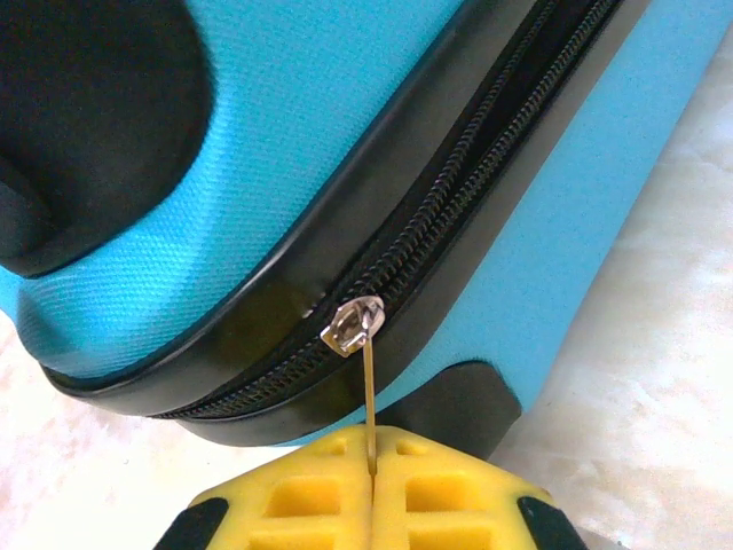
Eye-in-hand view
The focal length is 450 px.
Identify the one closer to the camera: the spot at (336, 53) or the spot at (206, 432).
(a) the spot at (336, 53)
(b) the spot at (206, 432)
(a)
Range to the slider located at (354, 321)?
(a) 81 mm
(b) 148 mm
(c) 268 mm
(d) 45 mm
(a)
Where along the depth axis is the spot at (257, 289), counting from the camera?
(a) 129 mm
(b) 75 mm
(b)
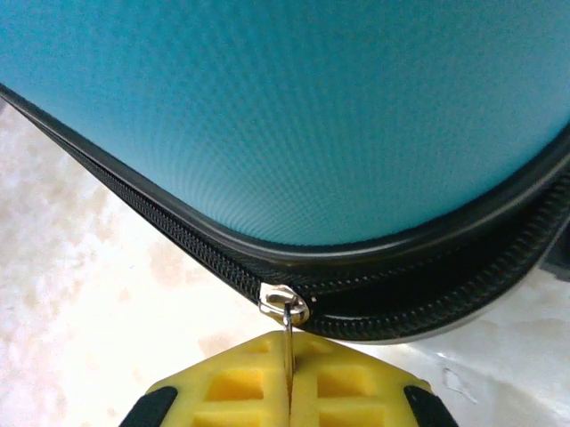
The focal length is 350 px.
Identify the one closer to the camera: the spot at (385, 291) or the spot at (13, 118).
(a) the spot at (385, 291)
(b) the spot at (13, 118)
(a)
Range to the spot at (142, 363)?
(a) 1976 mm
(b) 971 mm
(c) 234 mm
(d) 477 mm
(c)
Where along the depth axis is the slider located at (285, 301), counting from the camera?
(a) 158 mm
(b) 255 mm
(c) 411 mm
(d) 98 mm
(d)
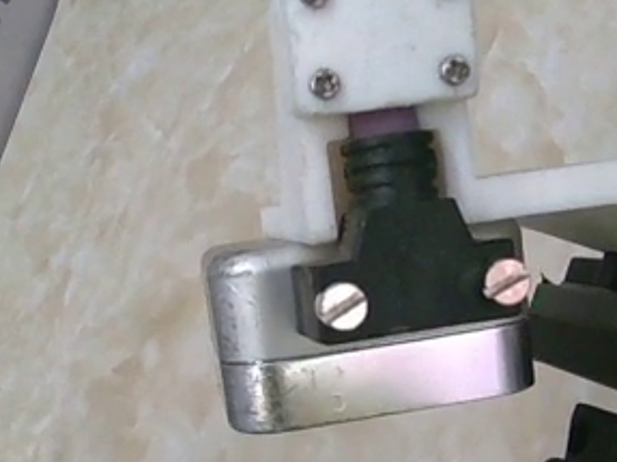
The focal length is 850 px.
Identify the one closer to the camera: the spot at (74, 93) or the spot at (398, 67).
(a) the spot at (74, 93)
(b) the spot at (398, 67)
(b)
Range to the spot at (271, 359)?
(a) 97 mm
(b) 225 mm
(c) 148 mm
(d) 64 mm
(a)
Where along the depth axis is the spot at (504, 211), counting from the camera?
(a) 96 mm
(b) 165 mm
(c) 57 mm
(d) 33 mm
(a)
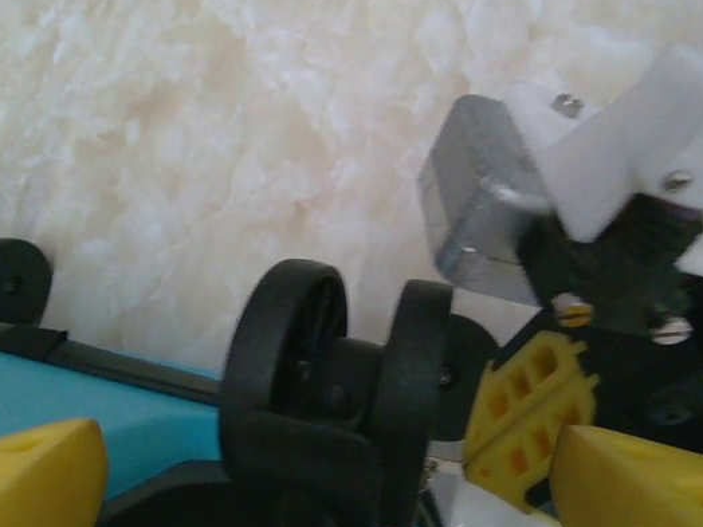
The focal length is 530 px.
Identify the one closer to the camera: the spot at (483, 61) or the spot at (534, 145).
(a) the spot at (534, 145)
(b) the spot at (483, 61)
(a)
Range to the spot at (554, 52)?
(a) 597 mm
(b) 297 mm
(b)
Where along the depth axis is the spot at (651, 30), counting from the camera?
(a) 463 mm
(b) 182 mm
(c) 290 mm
(c)
